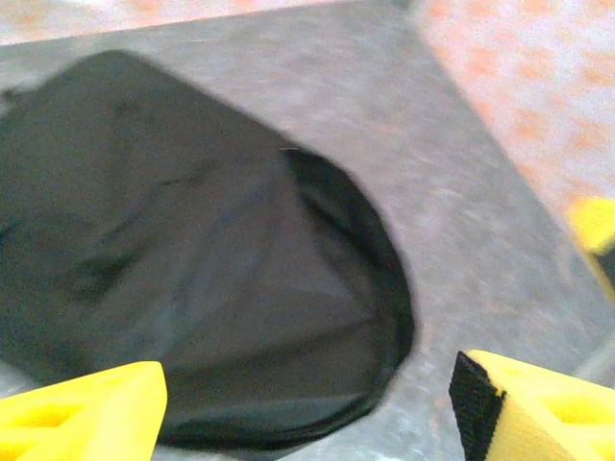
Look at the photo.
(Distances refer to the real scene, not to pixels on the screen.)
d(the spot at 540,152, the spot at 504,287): 26 cm.
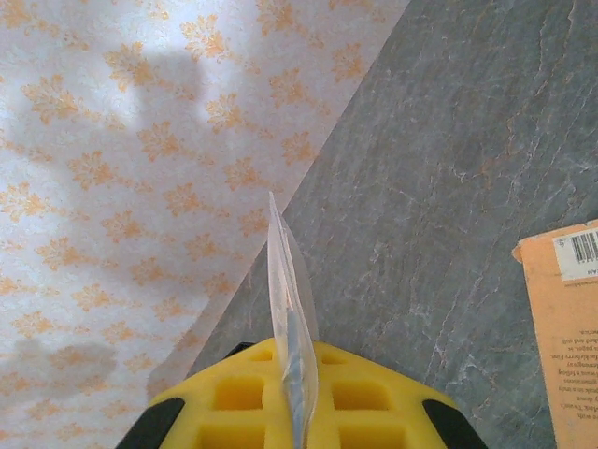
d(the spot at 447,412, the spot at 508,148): 33 cm.
